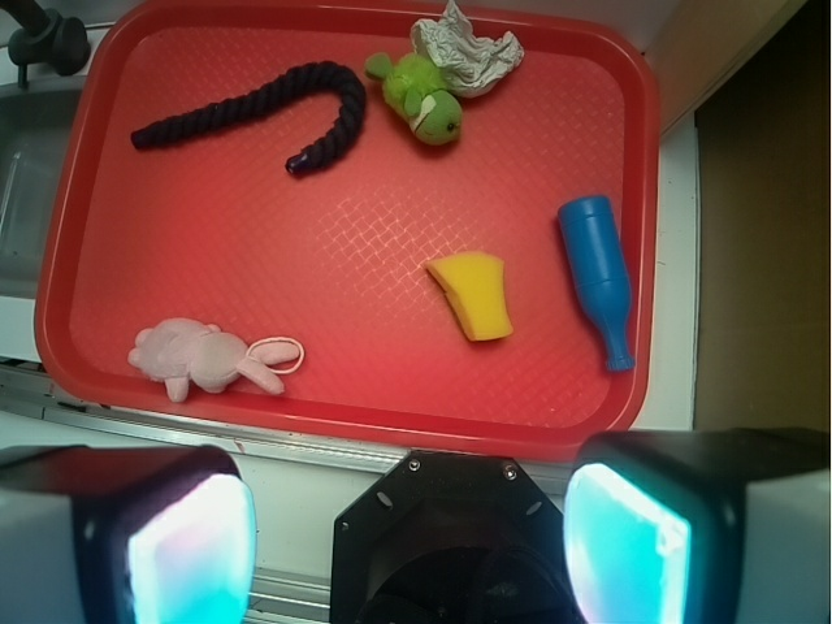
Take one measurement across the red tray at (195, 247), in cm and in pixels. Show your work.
Actual span ≈ 43.0 cm
Opposite edges: (61, 183), (653, 251)
Span in the image = sqrt((653 - 61)^2 + (251 - 183)^2) = 596 px
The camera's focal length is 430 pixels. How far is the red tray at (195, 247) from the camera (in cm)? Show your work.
Distance from the camera = focal length * actual span / span in the image = 430 * 43.0 / 596 = 31.0 cm
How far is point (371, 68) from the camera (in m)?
0.309
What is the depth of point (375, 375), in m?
0.300
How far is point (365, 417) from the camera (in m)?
0.288
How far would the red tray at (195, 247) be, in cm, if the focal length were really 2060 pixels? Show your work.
Distance from the camera = focal length * actual span / span in the image = 2060 * 43.0 / 596 = 148.6 cm
